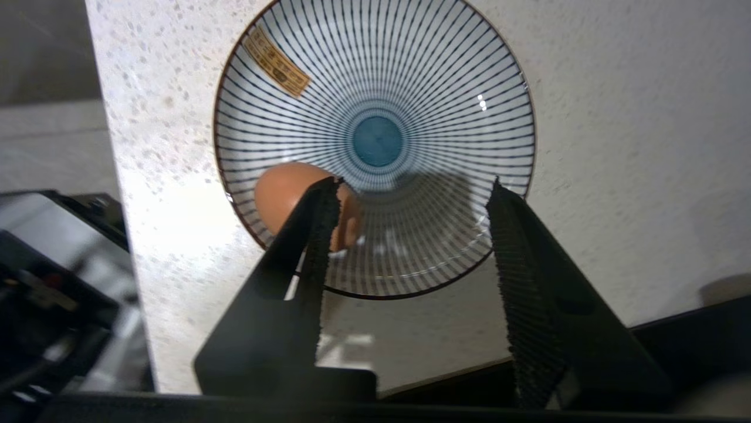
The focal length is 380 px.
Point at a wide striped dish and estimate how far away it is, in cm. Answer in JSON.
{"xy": [408, 118], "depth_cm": 23.2}
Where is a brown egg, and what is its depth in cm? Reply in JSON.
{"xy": [285, 181], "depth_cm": 18.2}
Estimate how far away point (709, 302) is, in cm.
29.5
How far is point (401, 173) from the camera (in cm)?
23.2
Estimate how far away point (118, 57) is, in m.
0.209
